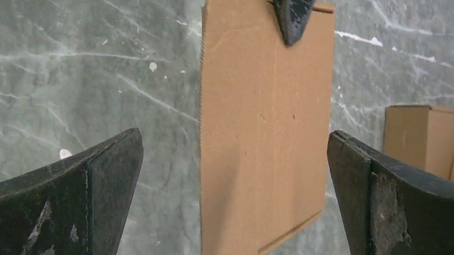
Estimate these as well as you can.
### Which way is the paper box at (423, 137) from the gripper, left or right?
Right.

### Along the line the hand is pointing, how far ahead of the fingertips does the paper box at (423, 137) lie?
4.6 inches.

